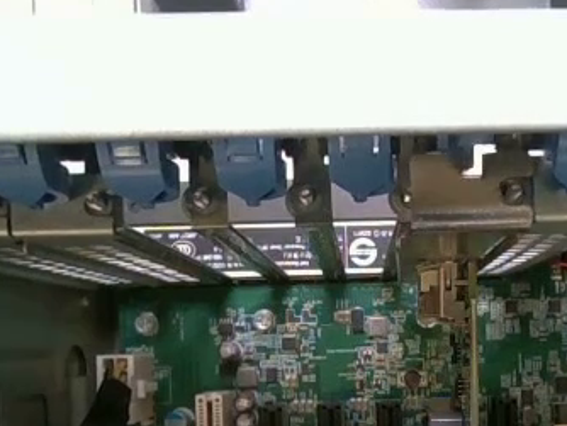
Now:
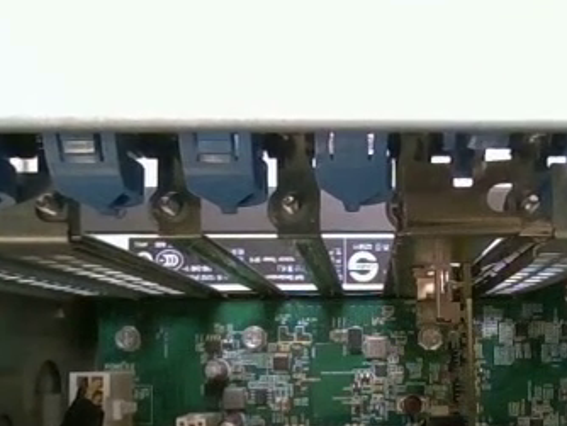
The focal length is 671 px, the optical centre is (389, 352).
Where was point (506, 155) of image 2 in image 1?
[492, 149]
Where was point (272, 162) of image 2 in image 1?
[289, 160]
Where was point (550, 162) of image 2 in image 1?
[530, 154]
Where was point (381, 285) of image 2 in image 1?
[380, 269]
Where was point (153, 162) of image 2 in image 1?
[185, 161]
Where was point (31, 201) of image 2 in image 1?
[81, 198]
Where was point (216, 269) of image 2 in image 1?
[230, 256]
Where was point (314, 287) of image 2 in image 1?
[319, 272]
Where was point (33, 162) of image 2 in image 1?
[80, 164]
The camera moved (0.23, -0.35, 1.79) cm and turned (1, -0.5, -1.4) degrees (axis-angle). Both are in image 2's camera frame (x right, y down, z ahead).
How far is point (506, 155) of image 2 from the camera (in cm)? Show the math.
Same point in image 1: (492, 149)
Lens distortion: small
With the camera's turn undone = (492, 149) rotated by (-1, 0.5, 1.4) degrees = (502, 164)
Parallax in y = 164 − 155 = 9 px, too small to triangulate
Depth ≈ 11.3 cm
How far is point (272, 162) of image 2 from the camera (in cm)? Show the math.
Same point in image 1: (289, 160)
Lens distortion: small
With the camera's turn undone = (289, 160) rotated by (-1, 0.5, 1.4) degrees = (300, 171)
Parallax in x = 300 − 272 = 28 px
Pixels from centre = 300 − 389 = -89 px
Depth = (focal length × move right − pixels from centre × move ahead) ÷ parallax = (671 × 0.23 − (-89) × 1.79) ÷ 28 = (154.33 − (-159.31)) ÷ 28 = 313.64 ÷ 28 = 11.2 cm
